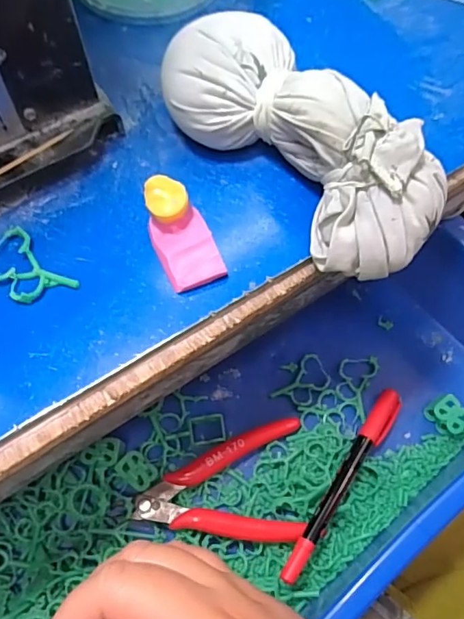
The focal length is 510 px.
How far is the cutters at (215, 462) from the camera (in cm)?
31.4
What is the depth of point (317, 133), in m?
0.196
